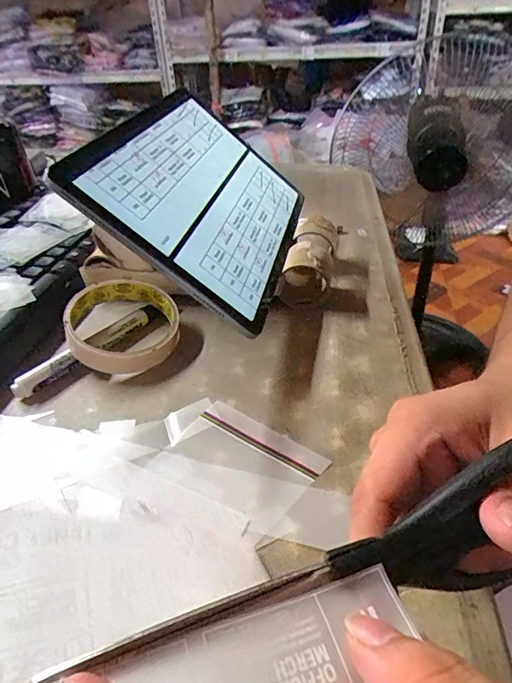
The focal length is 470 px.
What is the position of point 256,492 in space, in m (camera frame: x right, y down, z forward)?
(0.001, 0.083, 0.256)

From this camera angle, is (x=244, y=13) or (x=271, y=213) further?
(x=244, y=13)

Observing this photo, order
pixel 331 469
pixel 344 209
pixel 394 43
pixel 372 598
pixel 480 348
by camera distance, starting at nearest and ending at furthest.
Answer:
pixel 372 598 < pixel 331 469 < pixel 344 209 < pixel 480 348 < pixel 394 43

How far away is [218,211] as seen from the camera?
0.373 metres

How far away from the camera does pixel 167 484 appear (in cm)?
26.4

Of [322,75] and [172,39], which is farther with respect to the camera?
[322,75]

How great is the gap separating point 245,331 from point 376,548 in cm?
19.0

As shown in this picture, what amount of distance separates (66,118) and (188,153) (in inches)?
90.20

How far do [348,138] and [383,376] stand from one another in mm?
1943

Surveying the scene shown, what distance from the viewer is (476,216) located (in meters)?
1.833

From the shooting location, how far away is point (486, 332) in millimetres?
1520

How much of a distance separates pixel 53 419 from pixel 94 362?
49mm

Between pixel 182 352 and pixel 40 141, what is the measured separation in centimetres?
253.3

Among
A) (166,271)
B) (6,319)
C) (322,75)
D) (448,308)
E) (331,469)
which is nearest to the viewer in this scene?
(331,469)

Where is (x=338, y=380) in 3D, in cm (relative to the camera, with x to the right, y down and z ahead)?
(5.7, 2.7, 32.6)

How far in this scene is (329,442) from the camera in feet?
0.926

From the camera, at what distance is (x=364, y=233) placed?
0.513m

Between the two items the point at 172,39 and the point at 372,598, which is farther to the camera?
the point at 172,39

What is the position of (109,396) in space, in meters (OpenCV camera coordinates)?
(-0.103, 0.039, 0.330)

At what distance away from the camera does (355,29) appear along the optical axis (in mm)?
2074

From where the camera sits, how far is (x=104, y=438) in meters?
0.295

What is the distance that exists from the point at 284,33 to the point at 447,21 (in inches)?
26.63

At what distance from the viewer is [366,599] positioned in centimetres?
13.8
